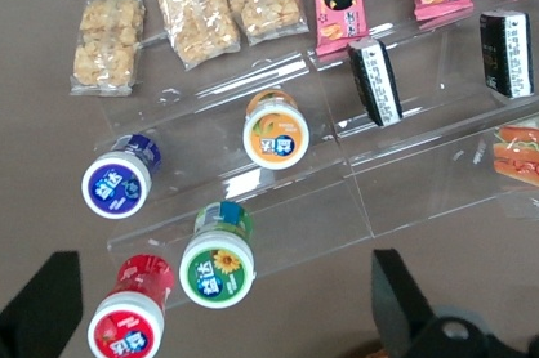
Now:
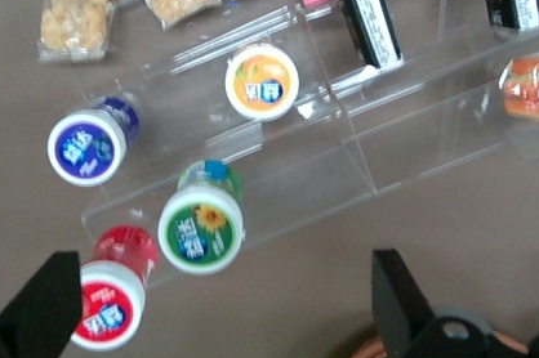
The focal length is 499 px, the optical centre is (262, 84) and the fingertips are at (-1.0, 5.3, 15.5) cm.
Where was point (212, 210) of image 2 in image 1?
[228, 256]
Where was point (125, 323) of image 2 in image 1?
[147, 348]
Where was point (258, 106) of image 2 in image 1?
[271, 158]
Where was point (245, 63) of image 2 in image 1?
[262, 120]
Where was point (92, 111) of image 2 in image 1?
[122, 153]
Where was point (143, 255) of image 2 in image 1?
[162, 284]
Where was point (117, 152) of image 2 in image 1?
[144, 191]
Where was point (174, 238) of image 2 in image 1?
[194, 278]
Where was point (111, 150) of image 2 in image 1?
[138, 189]
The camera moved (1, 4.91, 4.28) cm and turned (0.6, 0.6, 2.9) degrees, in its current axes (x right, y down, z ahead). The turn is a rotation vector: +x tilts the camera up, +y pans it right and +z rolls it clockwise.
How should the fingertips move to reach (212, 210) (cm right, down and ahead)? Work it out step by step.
Same point in image 1: (228, 256)
Lens distortion: small
Without the rotation = (228, 256) rotated by (-0.6, -0.6, -2.9) degrees = (232, 264)
Shift in y = 264 - 210 = 54 px
Pixels from centre = 264 - 84 = 180 px
Depth = (focal length * move down - pixels from centre * move ahead) / shift = (499 * 4.91 - 180 * 4.28) / 54 = (2450.09 - 770.4) / 54 = 1679.69 / 54 = 31.1 cm
Right of the camera = (x - centre x) * depth / focal length = (212 - 262) * 31.1 / 499 = -3.1 cm
Down from the camera = (y - centre y) * depth / focal length = (210 - 84) * 31.1 / 499 = 7.9 cm
From the fingertips = (right, down, depth) - fingertips = (-3.1, 7.9, 31.1) - (-1.0, 5.3, 15.5) = (-2.1, 2.6, 15.6) cm
Between the fingers? no
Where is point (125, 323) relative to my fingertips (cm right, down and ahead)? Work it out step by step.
Same point in image 1: (147, 348)
Lens distortion: small
Without the rotation = (147, 348) rotated by (-0.6, -0.6, -2.9) degrees = (155, 361)
Shift in y = 361 - 323 = 38 px
Pixels from centre = 361 - 84 = 277 px
Depth = (focal length * move down - pixels from centre * move ahead) / shift = (499 * 4.91 - 277 * 4.28) / 38 = (2450.09 - 1185.56) / 38 = 1264.53 / 38 = 33.3 cm
Right of the camera: about -9.2 cm
Down from the camera: about 16.1 cm
From the fingertips = (right, down, depth) - fingertips = (-9.2, 16.1, 33.3) - (-1.0, 5.3, 15.5) = (-8.2, 10.8, 17.8) cm
Between the fingers? no
